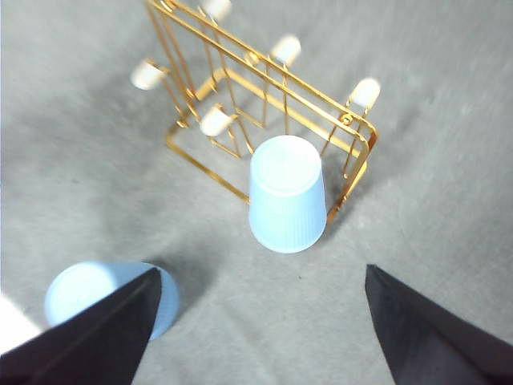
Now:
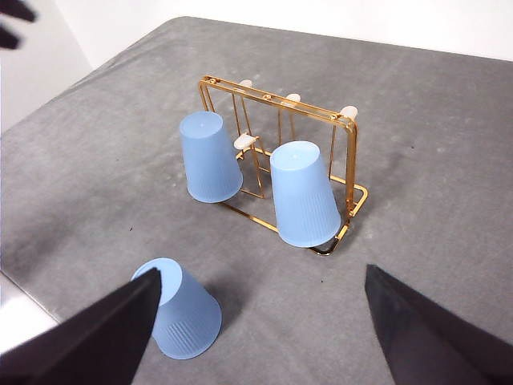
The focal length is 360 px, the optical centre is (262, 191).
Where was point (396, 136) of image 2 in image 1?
[415, 80]
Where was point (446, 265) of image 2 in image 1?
[438, 271]
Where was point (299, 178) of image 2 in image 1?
[288, 203]
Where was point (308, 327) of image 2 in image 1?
[279, 330]
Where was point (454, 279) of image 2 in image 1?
[444, 290]
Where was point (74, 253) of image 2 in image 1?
[7, 208]
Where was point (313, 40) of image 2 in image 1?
out of view
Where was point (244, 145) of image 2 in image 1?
[217, 129]
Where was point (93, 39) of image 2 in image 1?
out of view
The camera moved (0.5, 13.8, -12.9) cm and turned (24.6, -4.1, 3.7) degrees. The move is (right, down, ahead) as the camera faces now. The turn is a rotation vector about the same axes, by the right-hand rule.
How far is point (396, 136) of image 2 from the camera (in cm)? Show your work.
In image 1: (415, 80)
Lens distortion: small
Without the rotation = (415, 80) rotated by (-24.6, 4.1, -3.7) degrees = (437, 227)
Parallax in y = 227 - 136 = 91 px
Pixels from centre = 227 - 191 = 36 px
Depth = (focal length * move down - pixels from centre * move ahead) / parallax = (360 * 13.8 - 36 * (-12.9)) / 91 = (4968 - (-464.4)) / 91 = 5432.4 / 91 = 59.7 cm
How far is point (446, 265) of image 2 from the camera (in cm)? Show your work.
In image 1: (438, 271)
Lens distortion: small
Without the rotation = (438, 271) rotated by (-24.6, 4.1, -3.7) degrees = (527, 455)
Parallax in y = 455 - 265 = 190 px
Pixels from centre = 455 - 191 = 264 px
Depth = (focal length * move down - pixels from centre * move ahead) / parallax = (360 * 13.8 - 264 * (-12.9)) / 190 = (4968 - (-3405.6)) / 190 = 8373.6 / 190 = 44.1 cm
